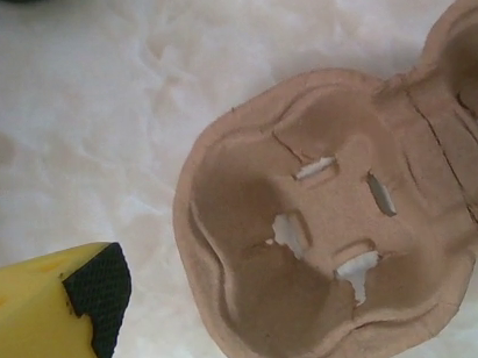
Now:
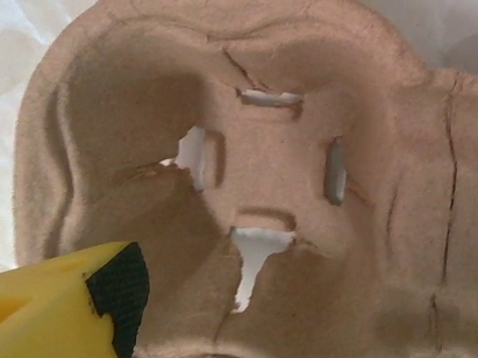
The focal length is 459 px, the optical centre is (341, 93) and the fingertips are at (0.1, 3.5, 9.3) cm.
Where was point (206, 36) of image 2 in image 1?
[259, 130]
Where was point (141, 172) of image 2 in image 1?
[257, 249]
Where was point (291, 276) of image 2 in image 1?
[387, 272]
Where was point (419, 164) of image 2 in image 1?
[407, 131]
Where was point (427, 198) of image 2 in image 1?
[422, 146]
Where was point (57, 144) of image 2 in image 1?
[202, 239]
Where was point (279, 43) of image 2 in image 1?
[300, 111]
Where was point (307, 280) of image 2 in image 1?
[399, 269]
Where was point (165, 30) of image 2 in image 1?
[236, 140]
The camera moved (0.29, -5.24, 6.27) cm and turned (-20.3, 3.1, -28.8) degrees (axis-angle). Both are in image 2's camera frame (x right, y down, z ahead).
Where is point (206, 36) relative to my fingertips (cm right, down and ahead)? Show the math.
Same point in image 1: (259, 130)
Lens distortion: small
Without the rotation = (259, 130) rotated by (20.3, -3.1, 28.8) degrees = (263, -84)
Parallax in y = -84 − 36 = -120 px
Pixels from centre = -84 − 93 = -177 px
Depth = (focal length × move down − pixels from centre × move ahead) / parallax = (459 × (-5.24) − (-177) × 6.27) / (-120) = (-2405.16 − (-1109.79)) / (-120) = -1295.37 / (-120) = 10.8 cm
Right of the camera = (x − centre x) × depth / focal length = (206 − 341) × 10.8 / 459 = -3.2 cm
Down from the camera = (y − centre y) × depth / focal length = (36 − 93) × 10.8 / 459 = -1.3 cm
Offset = (right, down, depth) − fingertips = (-3.2, -1.3, 10.8) − (0.1, 3.5, 9.3) = (-3.3, -4.8, 1.5) cm
Between the fingers? no
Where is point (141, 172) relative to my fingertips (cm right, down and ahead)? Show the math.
Same point in image 1: (257, 249)
Lens distortion: small
Without the rotation = (257, 249) rotated by (20.3, -3.1, 28.8) degrees = (211, 25)
Parallax in y = 25 − 172 = -147 px
Pixels from centre = 25 − 93 = -68 px
Depth = (focal length × move down − pixels from centre × move ahead) / parallax = (459 × (-5.24) − (-68) × 6.27) / (-147) = (-2405.16 − (-426.36)) / (-147) = -1978.8 / (-147) = 13.5 cm
Right of the camera = (x − centre x) × depth / focal length = (141 − 341) × 13.5 / 459 = -5.9 cm
Down from the camera = (y − centre y) × depth / focal length = (172 − 93) × 13.5 / 459 = 2.3 cm
Offset = (right, down, depth) − fingertips = (-5.9, 2.3, 13.5) − (0.1, 3.5, 9.3) = (-6.0, -1.2, 4.2) cm
Between the fingers? no
